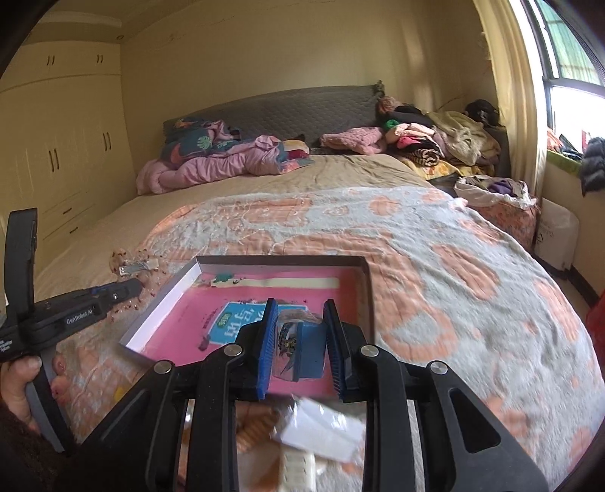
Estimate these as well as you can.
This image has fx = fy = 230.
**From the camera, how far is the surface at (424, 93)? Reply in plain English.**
The z-distance from the camera to the surface at (424, 93) is 166.1 centimetres.

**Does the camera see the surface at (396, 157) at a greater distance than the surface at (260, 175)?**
Yes

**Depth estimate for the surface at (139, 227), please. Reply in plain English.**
Relative to the camera, the surface at (139, 227) sits at a depth of 75.5 centimetres.

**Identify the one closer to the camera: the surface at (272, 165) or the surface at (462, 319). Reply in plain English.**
Of the surface at (272, 165) and the surface at (462, 319), the lower depth value goes to the surface at (462, 319).

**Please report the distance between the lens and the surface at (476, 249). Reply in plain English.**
The z-distance from the camera to the surface at (476, 249) is 35.8 centimetres.

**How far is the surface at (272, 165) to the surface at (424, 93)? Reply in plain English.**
Between the surface at (272, 165) and the surface at (424, 93), the distance is 181.9 centimetres.

